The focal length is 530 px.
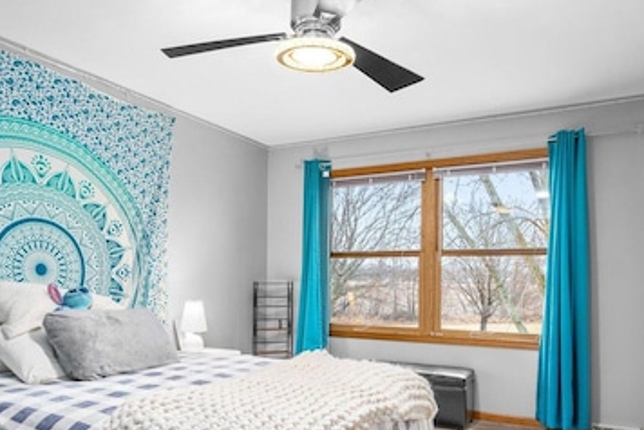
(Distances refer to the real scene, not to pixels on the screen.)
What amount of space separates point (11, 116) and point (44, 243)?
2.44ft

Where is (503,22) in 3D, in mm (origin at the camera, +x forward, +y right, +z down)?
(2890, 952, -991)

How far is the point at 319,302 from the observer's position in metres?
5.00

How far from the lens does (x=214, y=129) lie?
188 inches

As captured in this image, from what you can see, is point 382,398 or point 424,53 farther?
point 424,53

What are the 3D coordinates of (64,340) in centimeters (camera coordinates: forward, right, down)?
(256, -128, 63)

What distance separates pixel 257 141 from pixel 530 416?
352cm

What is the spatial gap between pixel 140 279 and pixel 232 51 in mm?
1724

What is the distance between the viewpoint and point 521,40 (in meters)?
3.11

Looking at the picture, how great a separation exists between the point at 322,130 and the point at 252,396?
3.34 meters

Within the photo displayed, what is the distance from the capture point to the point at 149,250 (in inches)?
154

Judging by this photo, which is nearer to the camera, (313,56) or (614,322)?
(313,56)

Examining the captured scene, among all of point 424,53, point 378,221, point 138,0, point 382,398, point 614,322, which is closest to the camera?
point 382,398

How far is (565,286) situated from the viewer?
3982 millimetres

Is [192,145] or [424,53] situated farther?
[192,145]

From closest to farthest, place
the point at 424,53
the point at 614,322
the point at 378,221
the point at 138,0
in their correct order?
1. the point at 138,0
2. the point at 424,53
3. the point at 614,322
4. the point at 378,221

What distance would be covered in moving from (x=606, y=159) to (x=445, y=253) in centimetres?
144

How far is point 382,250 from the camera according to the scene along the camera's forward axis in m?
4.97

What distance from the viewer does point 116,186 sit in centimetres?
371

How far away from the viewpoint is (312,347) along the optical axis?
4.89 m

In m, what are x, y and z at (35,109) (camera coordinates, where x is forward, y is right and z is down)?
(3.26, -1.72, -0.62)

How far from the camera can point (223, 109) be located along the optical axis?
4330mm

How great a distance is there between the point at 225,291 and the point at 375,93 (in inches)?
85.8
